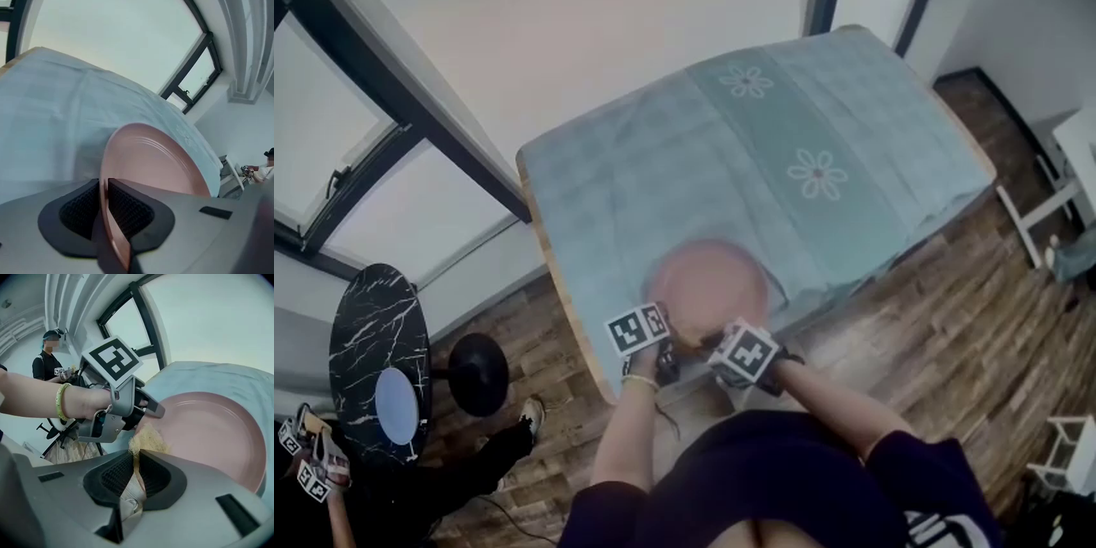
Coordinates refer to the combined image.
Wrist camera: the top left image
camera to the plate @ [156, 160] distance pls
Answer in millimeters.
200 millimetres
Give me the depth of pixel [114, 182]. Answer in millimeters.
97 millimetres
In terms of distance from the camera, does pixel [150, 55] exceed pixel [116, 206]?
Yep
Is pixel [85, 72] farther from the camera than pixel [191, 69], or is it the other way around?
Pixel [191, 69]
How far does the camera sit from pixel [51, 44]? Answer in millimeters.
419 millimetres
